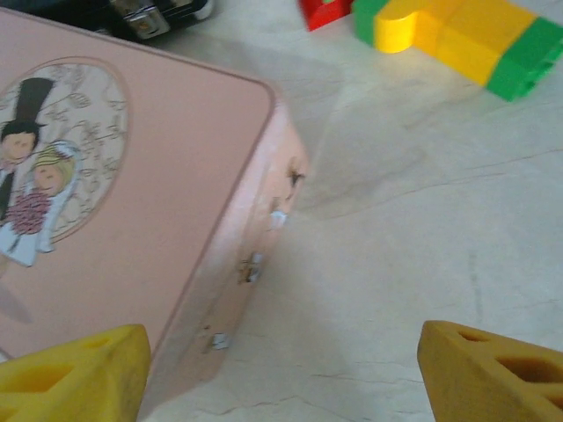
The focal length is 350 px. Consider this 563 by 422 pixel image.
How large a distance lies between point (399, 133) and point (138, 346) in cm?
20.4

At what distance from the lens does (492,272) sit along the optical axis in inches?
7.78

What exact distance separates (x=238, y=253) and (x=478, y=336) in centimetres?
12.4

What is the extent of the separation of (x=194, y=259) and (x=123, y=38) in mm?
224

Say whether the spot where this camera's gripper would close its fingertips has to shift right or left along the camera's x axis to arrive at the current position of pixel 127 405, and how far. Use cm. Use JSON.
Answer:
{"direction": "left", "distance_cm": 3.8}

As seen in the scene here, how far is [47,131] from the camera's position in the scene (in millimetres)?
198

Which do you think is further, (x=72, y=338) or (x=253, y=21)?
(x=253, y=21)

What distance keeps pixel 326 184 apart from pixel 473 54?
0.386ft

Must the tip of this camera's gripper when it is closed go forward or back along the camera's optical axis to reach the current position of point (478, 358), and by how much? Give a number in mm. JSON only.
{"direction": "back", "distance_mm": 24}

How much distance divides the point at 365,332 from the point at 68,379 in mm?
175

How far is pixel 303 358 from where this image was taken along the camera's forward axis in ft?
0.702

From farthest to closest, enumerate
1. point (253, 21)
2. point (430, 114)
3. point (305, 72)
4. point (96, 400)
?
1. point (253, 21)
2. point (305, 72)
3. point (430, 114)
4. point (96, 400)

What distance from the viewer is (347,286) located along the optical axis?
0.712 feet

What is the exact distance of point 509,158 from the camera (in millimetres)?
209

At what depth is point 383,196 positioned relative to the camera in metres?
0.224

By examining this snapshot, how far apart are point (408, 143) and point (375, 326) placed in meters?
0.119

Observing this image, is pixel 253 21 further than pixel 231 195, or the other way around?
pixel 253 21

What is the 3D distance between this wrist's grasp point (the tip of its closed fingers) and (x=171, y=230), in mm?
88

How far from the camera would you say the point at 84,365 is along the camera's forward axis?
0.229 feet

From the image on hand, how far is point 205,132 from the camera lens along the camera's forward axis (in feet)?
0.552

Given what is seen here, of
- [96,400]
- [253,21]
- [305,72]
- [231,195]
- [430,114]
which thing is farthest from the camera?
[253,21]

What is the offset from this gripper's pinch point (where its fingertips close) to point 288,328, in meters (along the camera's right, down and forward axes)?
(0.005, 0.039, 0.128)

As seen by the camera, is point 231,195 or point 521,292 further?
point 521,292

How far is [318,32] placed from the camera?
26.5cm

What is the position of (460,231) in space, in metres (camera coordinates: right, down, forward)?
(0.110, 0.012, 0.207)

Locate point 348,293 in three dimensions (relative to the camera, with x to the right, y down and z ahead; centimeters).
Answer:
(4.5, 5.1, 21.6)

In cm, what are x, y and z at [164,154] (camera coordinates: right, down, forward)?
(-5.6, -2.9, 17.2)
